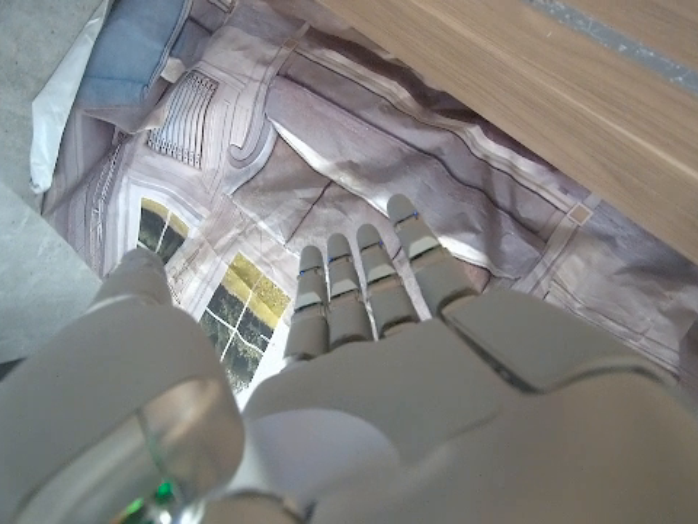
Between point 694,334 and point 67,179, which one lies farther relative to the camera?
point 67,179

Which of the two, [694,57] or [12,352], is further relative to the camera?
[12,352]

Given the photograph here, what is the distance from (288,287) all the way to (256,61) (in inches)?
15.94

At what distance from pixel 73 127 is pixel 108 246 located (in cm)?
30.1

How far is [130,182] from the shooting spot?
73.3 cm

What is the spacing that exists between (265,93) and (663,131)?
566 mm

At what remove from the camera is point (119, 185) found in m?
0.739

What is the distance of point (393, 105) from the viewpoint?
0.582 metres

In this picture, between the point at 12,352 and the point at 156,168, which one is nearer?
the point at 156,168

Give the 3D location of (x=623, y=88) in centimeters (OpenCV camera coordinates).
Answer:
(24.2, -14.2, 31.5)

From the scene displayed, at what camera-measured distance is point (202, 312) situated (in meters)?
0.633

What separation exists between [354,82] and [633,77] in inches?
15.72

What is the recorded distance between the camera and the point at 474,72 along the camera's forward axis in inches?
18.23

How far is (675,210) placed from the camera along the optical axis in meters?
0.410

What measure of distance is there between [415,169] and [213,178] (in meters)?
0.443

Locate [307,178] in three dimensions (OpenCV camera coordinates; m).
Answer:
(-0.083, -0.150, 0.634)

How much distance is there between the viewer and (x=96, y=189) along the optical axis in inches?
30.53

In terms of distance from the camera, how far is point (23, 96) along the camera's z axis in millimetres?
729

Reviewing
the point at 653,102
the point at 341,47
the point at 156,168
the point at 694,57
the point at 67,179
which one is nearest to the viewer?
the point at 694,57

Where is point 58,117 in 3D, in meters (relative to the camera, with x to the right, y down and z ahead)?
(-0.739, -0.339, 0.776)

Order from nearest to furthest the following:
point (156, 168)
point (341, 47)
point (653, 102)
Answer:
point (653, 102)
point (341, 47)
point (156, 168)

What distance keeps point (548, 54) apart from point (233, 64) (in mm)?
544

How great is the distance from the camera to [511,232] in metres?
0.548
